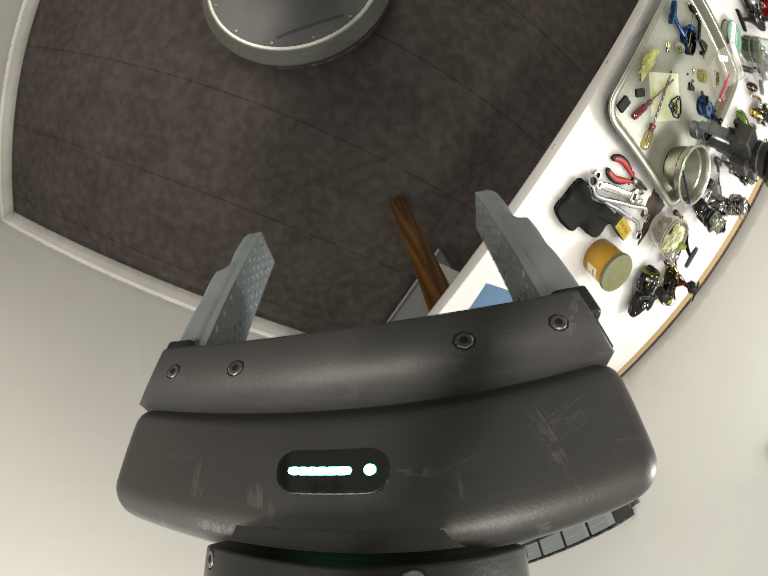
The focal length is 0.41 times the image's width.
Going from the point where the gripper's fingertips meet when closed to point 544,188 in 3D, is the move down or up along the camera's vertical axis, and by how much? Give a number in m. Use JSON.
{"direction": "up", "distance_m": 0.127}

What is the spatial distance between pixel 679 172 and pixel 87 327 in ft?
5.988

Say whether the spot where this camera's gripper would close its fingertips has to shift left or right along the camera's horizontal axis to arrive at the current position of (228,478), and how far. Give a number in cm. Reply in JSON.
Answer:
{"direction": "left", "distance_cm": 2.0}

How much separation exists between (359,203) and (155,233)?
3.010 feet

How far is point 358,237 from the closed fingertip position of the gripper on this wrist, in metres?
1.149

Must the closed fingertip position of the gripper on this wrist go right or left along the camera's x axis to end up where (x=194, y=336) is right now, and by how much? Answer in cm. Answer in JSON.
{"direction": "left", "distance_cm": 5.8}

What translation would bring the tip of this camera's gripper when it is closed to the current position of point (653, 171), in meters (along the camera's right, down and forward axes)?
(0.495, -0.181, 0.248)

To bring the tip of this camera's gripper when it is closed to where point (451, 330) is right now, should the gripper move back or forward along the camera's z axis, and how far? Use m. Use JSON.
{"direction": "back", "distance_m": 0.087}

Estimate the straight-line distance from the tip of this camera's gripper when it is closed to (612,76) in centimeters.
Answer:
50.7

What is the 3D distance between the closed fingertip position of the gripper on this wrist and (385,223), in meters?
1.132

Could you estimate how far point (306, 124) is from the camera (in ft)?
3.247

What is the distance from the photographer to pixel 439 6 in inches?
30.42

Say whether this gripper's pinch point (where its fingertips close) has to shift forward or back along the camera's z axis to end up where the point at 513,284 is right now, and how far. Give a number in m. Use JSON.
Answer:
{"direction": "back", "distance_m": 0.043}

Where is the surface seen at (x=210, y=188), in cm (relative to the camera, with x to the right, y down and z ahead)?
(-67.8, -38.9, 106.6)

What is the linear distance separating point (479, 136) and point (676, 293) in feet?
2.908

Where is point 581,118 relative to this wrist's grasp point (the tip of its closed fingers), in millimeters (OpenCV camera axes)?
(310, -230, 220)

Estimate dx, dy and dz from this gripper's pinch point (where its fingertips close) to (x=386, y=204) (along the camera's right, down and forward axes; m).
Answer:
(0.018, -0.298, 1.060)

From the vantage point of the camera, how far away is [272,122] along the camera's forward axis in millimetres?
966

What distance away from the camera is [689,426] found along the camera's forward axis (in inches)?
22.61

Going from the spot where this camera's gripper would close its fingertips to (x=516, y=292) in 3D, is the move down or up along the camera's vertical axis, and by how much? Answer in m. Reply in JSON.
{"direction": "down", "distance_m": 0.031}
